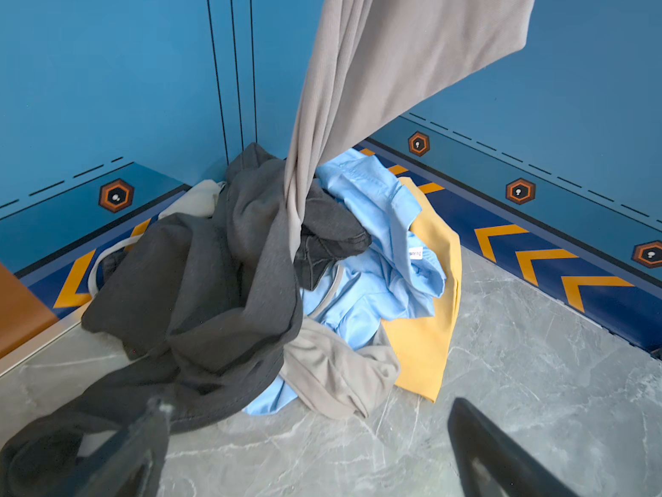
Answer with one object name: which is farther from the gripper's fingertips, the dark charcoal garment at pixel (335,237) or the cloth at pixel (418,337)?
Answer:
the cloth
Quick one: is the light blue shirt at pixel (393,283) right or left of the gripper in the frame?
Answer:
right
